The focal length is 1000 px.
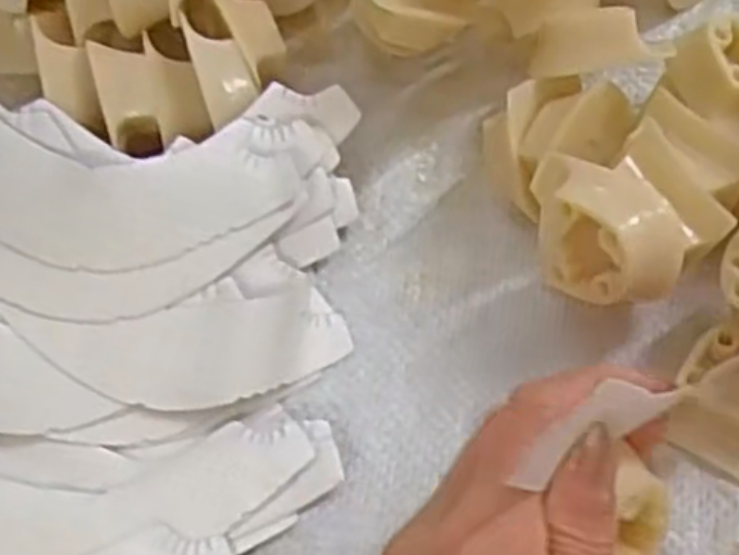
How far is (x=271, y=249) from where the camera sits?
0.321m

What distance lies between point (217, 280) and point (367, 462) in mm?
71

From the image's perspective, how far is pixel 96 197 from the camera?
307 millimetres

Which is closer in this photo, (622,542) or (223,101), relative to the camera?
(622,542)

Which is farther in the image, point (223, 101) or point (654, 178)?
point (223, 101)

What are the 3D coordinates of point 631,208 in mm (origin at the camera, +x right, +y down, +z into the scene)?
(74, -19, 277)

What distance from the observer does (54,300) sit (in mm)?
310

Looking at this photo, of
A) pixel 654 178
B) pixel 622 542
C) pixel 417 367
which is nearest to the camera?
pixel 622 542

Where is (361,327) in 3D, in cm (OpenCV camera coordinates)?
(-0.2, 1.6, 32.3)

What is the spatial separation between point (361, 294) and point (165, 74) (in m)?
0.097

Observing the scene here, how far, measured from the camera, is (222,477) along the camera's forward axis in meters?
0.299

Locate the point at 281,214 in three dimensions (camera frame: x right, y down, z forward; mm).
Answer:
(-26, -20, 317)

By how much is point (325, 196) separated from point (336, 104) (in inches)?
1.20

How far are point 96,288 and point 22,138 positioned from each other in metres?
0.049

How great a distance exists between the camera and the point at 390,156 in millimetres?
348

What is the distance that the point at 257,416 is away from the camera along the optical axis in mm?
312

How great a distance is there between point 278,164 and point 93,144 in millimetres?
55

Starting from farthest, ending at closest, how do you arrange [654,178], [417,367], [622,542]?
[417,367]
[654,178]
[622,542]

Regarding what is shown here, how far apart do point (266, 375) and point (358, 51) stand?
0.448 ft

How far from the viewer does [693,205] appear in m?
0.278

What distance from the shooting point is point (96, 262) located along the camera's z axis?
308mm

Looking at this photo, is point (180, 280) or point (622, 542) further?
point (180, 280)

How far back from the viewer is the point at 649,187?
28.2cm
